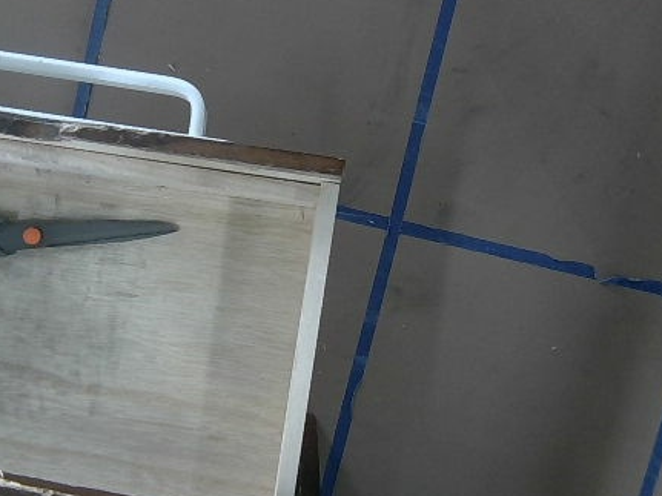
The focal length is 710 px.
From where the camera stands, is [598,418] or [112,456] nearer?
[112,456]

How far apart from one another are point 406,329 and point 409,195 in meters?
0.098

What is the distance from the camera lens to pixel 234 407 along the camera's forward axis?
1.329ft

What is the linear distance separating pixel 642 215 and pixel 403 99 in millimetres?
194

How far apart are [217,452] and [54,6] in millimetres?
335

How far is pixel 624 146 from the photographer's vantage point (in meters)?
0.524

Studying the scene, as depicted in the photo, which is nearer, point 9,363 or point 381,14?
point 9,363

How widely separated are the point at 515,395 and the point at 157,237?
294 millimetres

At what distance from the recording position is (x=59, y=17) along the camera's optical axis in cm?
50.8

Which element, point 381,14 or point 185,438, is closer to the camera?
point 185,438

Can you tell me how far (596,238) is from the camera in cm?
52.8

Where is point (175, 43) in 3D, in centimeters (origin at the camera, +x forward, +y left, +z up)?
(51.1, 11.1, 14.7)

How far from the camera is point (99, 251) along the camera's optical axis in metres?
0.403

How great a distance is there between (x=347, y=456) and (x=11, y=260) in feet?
0.921

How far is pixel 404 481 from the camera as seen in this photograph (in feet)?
1.764

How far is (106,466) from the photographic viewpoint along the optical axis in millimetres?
401

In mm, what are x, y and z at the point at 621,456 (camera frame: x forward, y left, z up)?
(540, -218, -157)

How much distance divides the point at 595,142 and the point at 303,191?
0.260 metres

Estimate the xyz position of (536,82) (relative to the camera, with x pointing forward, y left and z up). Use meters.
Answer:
(0.519, -0.147, 0.119)

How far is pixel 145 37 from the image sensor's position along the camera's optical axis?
51.0cm

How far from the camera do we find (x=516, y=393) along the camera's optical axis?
0.535 meters
